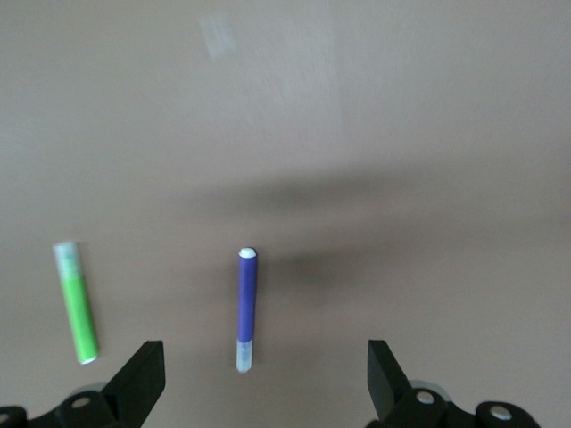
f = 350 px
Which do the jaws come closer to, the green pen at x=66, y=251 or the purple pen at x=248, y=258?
The purple pen.
